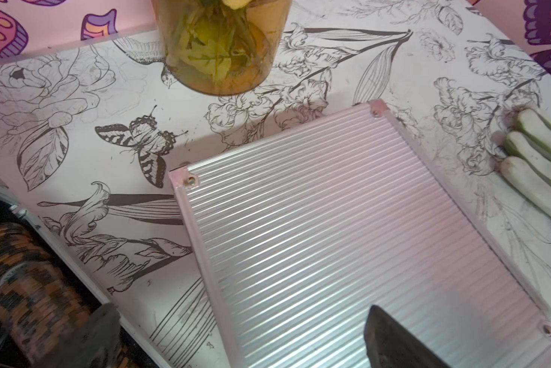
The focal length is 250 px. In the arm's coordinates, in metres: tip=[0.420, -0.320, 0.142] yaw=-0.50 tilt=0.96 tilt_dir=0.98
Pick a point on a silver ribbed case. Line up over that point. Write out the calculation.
Silver ribbed case: pixel (328, 224)
Where the gripper would land: (232, 319)
Error right in the image ≈ 0.069 m
Error up in the image ≈ 0.056 m
Image right, in the arm's axes = (cos(yaw), sin(yaw)) = (cos(-0.50), sin(-0.50)) = (0.878, -0.479)
Image up, in the arm's axes = (-sin(yaw), cos(yaw)) = (0.479, 0.878)
Move = error right × image right + error up × image up = 0.069 × (0.878, -0.479) + 0.056 × (0.479, 0.878) = (0.087, 0.016) m
Target = tip + move = (0.420, -0.320) + (0.087, 0.016) = (0.507, -0.304) m
Distance to move = √(0.087² + 0.016²) = 0.088 m
Lined up before moving (within 0.02 m)? 0.088 ≥ 0.02, so no
